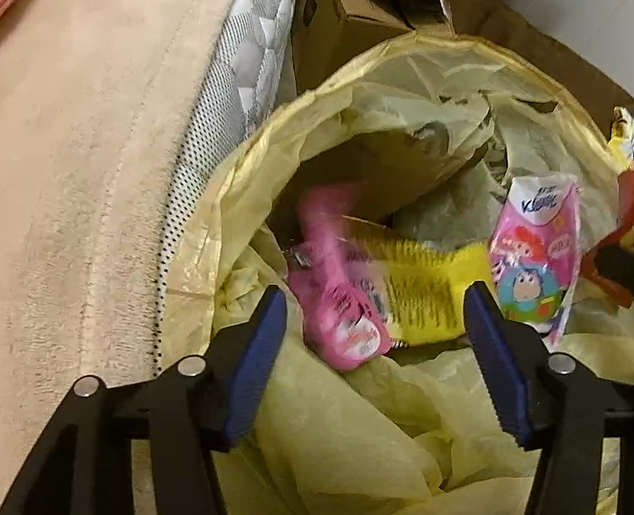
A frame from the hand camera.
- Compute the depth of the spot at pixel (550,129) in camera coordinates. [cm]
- It's about 20.8 centimeters away.
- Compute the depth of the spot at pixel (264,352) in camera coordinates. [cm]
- It's about 9.9 centimeters away.
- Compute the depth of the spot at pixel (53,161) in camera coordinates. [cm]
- It's about 12.0 centimeters away.
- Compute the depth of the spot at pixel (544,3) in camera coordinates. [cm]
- It's about 96.3 centimeters away.
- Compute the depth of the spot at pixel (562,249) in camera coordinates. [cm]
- It's about 16.5 centimeters away.
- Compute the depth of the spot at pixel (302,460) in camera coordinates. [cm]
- It's about 11.4 centimeters away.
